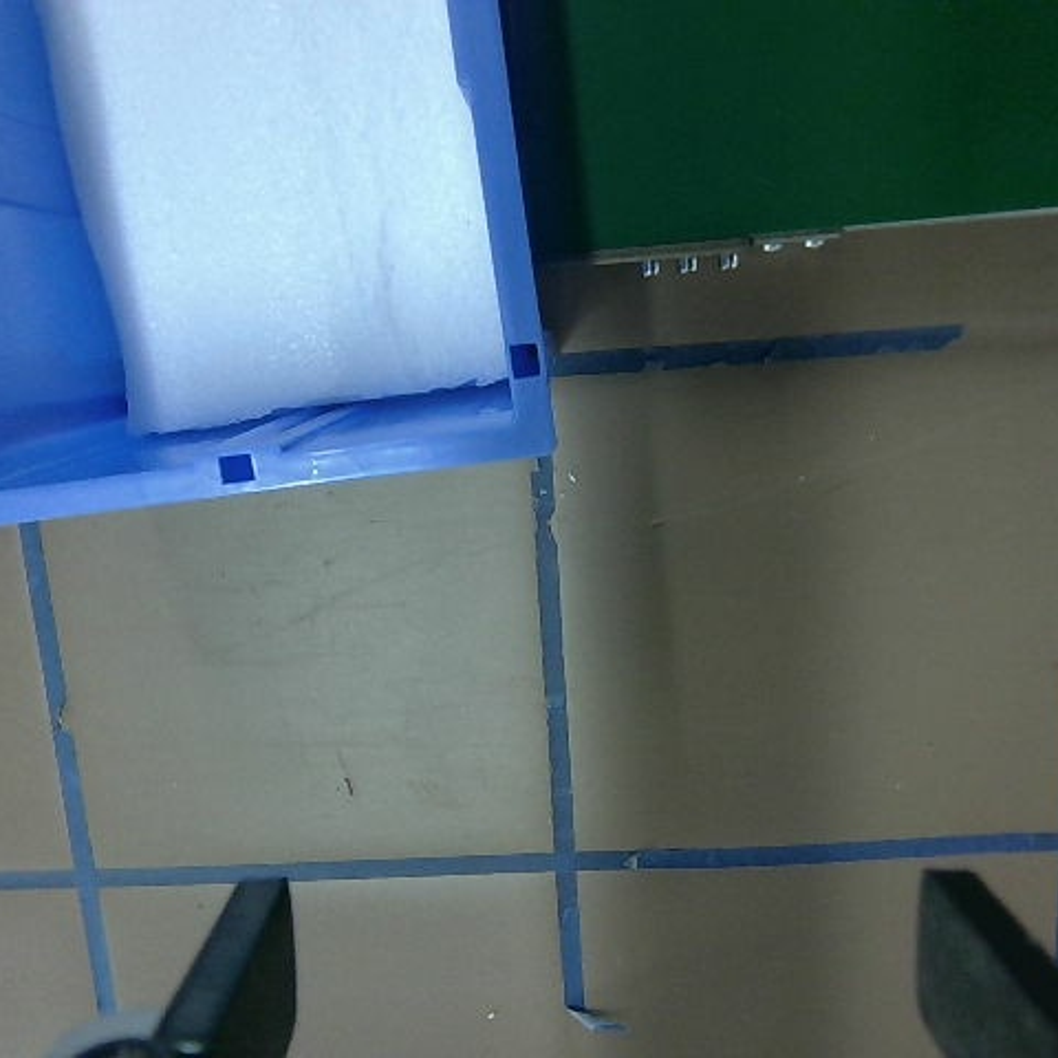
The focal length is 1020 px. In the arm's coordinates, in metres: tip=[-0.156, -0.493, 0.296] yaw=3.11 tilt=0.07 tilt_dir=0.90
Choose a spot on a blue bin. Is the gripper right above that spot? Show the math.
Blue bin: pixel (5, 329)
Going straight down, the gripper lands at: (577, 543)
Offset right in the picture ≈ -0.201 m
Offset up in the picture ≈ 0.099 m
Picture right, in the arm's axes = (cos(yaw), sin(yaw)) = (cos(3.11), sin(3.11)) = (-1.000, 0.032)
Picture up, in the arm's axes = (-sin(yaw), cos(yaw)) = (-0.032, -1.000)
Move = offset right × picture right + offset up × picture up = -0.201 × (-1.000, 0.032) + 0.099 × (-0.032, -1.000) = (0.198, -0.105) m
Goal = tip + move = (-0.156, -0.493) + (0.198, -0.105) = (0.042, -0.598) m
Length of the move = √(0.198² + (-0.105)²) = 0.224 m
Lined up (within 0.02 m)? 0.224 ≥ 0.02, so no
